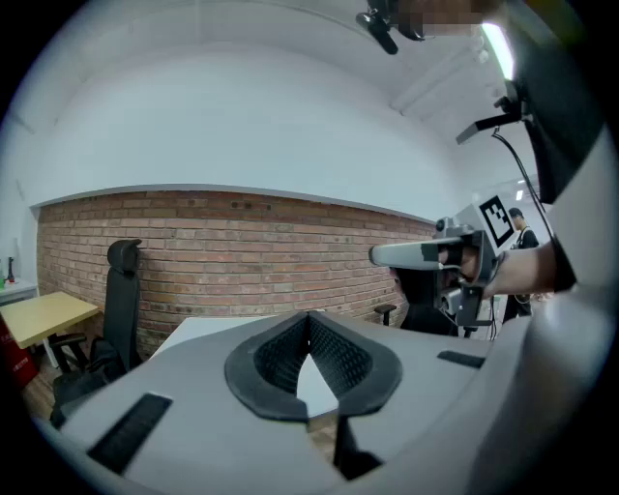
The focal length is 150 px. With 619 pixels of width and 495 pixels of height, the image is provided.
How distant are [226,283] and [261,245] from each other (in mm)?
273

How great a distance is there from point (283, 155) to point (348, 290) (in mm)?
913

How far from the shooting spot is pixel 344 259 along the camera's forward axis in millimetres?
948

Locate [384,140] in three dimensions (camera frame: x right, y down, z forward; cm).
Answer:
(62.7, -88.1, 99.3)

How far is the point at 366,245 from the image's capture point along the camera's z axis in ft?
3.362

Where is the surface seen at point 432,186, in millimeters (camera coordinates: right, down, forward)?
(1388, -671, 1294)

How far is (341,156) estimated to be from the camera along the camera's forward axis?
0.816 meters

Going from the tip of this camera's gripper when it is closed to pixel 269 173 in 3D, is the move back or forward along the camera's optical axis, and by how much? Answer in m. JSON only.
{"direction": "forward", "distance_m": 0.539}

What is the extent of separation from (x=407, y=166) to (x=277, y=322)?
5.157 feet

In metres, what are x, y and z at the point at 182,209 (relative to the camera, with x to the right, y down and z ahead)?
(-0.656, -0.186, 0.602)

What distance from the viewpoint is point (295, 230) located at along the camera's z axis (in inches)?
32.71

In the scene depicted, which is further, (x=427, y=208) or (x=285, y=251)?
(x=427, y=208)

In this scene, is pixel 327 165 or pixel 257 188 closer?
pixel 257 188

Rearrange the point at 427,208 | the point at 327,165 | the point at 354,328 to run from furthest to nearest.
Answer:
the point at 427,208 > the point at 327,165 > the point at 354,328

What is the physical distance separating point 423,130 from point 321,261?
2.235 meters

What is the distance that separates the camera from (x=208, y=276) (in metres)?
0.647

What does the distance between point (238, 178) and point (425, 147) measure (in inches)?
81.77

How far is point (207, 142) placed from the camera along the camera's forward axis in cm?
53.1

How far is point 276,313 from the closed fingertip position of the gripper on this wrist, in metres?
0.762

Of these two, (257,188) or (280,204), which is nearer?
(257,188)

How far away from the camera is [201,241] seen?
0.642 metres

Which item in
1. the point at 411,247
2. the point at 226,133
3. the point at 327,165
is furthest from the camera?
the point at 327,165

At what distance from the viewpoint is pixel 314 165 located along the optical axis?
2.436 feet

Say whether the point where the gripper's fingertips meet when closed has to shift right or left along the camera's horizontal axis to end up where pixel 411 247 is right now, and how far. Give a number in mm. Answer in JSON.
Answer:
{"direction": "right", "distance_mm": 103}

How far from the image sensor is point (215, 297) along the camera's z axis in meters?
0.653

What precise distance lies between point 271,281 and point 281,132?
0.822m

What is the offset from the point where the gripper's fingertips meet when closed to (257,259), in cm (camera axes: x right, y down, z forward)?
(-28.3, 2.2, 63.8)
